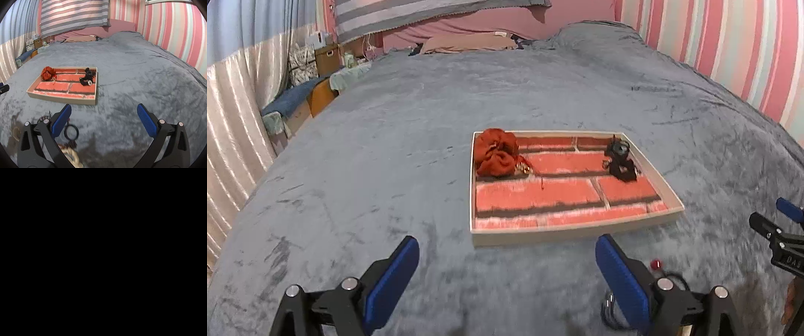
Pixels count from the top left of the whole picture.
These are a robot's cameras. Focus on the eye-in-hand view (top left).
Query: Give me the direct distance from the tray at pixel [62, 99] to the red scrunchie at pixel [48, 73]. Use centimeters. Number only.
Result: 22.0
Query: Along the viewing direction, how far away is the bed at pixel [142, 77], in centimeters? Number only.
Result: 39.9
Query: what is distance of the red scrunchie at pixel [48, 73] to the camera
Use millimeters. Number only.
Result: 363
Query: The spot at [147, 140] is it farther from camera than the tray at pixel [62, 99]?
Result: no
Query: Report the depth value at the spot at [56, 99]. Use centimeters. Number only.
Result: 25.4
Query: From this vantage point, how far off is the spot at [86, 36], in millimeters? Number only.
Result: 1518
